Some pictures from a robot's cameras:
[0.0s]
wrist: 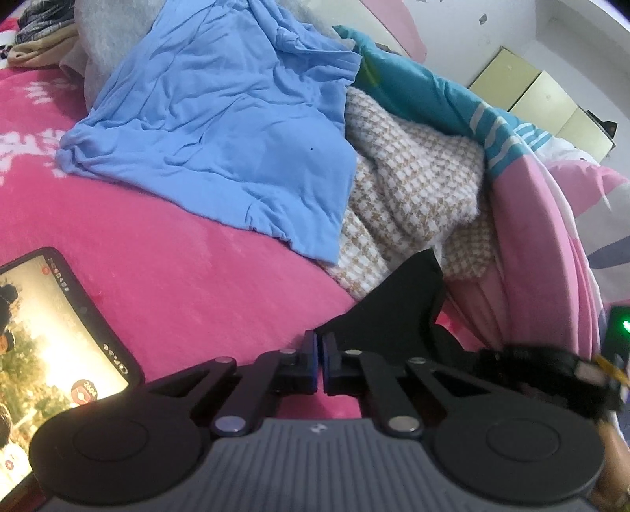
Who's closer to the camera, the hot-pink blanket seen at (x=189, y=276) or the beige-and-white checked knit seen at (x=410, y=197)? Pretty sure it's the hot-pink blanket.
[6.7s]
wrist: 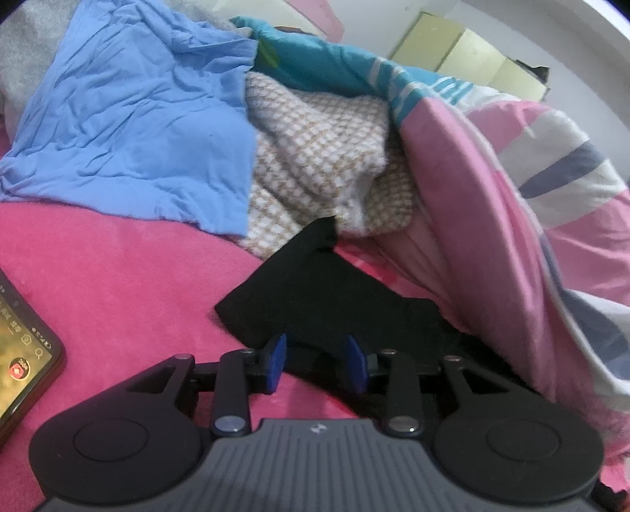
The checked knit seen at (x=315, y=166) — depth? Close to 25.5 centimeters.
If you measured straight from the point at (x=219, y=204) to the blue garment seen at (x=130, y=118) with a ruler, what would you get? I'd say 12.5 centimeters.
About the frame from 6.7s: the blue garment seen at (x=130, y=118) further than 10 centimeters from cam yes
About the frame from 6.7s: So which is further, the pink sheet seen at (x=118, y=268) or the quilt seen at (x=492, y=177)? Farther: the quilt
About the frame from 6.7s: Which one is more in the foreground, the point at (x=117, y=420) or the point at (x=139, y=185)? Going with the point at (x=117, y=420).
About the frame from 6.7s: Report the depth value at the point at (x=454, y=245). I'd estimate 29.3 centimeters.
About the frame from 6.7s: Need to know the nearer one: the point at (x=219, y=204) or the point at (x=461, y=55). The point at (x=219, y=204) is nearer.
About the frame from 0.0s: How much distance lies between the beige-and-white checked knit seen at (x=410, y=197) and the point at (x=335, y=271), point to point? Just about 9.7 centimeters.
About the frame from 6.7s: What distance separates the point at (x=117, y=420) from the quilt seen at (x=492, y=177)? ~33.6 centimeters
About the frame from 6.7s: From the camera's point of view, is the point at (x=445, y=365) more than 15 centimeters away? no
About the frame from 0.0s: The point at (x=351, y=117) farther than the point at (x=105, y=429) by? 24.5 centimeters behind.
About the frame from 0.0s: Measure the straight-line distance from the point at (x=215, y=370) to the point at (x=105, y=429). About 4.1 centimeters apart.
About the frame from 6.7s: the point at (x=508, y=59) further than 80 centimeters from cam yes
